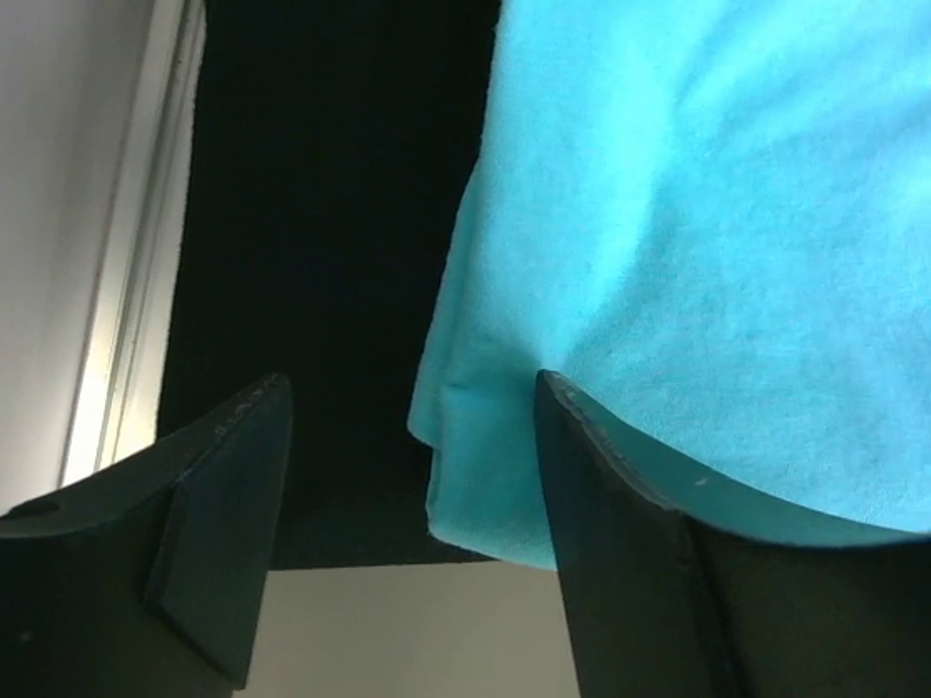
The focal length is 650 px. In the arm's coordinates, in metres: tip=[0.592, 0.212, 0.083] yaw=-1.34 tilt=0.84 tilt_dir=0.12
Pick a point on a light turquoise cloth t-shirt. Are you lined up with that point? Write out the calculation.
Light turquoise cloth t-shirt: pixel (691, 236)
Where the gripper would land if lowered vertically: (407, 386)
Gap right in the image ≈ 0.065 m
Gap up in the image ≈ 0.034 m
Image right, in the arm's axes = (cos(yaw), sin(yaw)) = (cos(-1.34), sin(-1.34)) = (0.229, -0.973)
Image up, in the arm's axes = (-sin(yaw), cos(yaw)) = (0.973, 0.229)
Move = gap right × image right + gap up × image up = 0.065 × (0.229, -0.973) + 0.034 × (0.973, 0.229) = (0.048, -0.055) m
New position = tip + move = (0.592, 0.212) + (0.048, -0.055) = (0.640, 0.157) m
Length of the move = √(0.048² + (-0.055)²) = 0.073 m
Lined up (within 0.02 m)? 0.073 ≥ 0.02, so no
